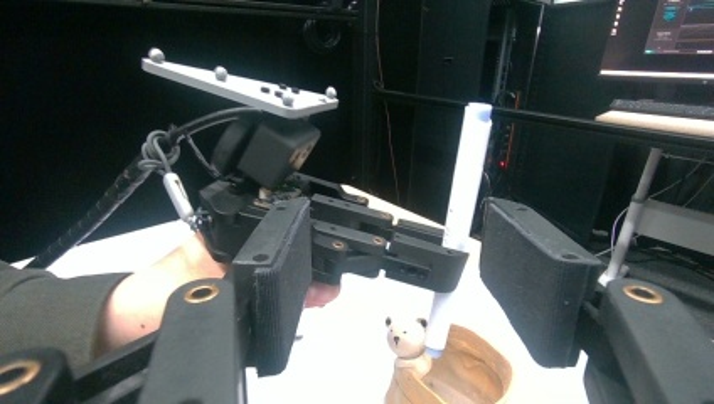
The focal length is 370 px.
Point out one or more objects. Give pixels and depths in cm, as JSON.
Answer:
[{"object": "tiny wooden bear", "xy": [406, 335], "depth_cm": 23.1}]

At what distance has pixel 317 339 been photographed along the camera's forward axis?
36.0 centimetres

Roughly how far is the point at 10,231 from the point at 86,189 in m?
0.200

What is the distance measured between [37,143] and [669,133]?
1621 mm

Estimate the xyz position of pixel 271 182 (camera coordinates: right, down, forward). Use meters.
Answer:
(-0.041, -0.009, 0.173)

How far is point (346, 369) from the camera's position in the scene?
1.073ft

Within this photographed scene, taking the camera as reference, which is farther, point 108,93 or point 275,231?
point 108,93

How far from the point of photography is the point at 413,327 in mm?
234

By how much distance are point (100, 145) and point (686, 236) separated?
2057mm

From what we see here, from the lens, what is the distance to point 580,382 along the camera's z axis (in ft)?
1.050

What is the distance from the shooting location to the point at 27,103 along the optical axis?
2.999ft

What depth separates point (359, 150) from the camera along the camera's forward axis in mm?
1630

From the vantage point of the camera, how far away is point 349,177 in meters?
1.729

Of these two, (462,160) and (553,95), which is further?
(553,95)

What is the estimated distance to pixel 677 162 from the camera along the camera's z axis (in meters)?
1.573

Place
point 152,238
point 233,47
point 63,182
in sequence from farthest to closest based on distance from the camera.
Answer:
point 233,47 > point 63,182 > point 152,238

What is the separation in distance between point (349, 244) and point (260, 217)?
0.043m

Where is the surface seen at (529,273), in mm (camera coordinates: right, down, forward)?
(37, 15, 78)
